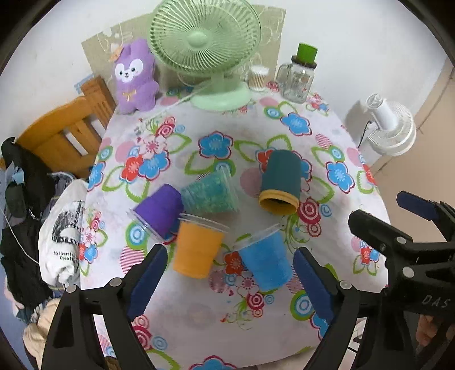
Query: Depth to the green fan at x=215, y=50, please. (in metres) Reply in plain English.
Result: Measured from the camera, the green fan at x=215, y=50 is 0.230 metres away.
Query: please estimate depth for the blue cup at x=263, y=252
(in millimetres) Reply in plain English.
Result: The blue cup at x=263, y=252 sits 212 millimetres from the camera.
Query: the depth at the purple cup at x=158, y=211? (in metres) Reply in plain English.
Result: The purple cup at x=158, y=211 sits 0.240 metres from the camera.
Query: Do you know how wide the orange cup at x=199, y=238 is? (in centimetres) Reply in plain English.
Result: The true width of the orange cup at x=199, y=238 is 5.9 centimetres.
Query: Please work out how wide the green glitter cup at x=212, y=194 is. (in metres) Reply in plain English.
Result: The width of the green glitter cup at x=212, y=194 is 0.056 metres.
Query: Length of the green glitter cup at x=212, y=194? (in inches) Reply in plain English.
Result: The physical length of the green glitter cup at x=212, y=194 comes to roughly 3.2 inches.
